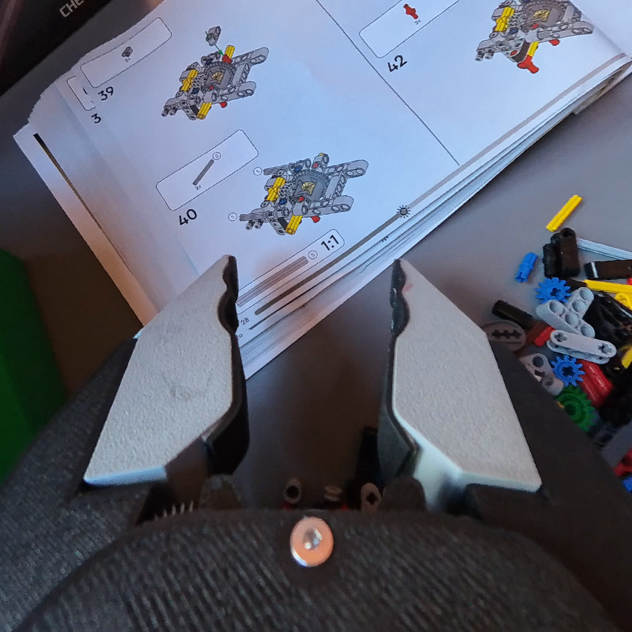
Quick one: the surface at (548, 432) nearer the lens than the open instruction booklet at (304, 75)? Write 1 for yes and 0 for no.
1

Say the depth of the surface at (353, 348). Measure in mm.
170 millimetres.

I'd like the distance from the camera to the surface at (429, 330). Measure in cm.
9.4 centimetres.

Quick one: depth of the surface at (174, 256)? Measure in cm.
18.0 centimetres.

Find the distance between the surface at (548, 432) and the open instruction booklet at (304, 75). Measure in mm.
201 millimetres.

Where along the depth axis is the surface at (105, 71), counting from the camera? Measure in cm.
19.8 centimetres.

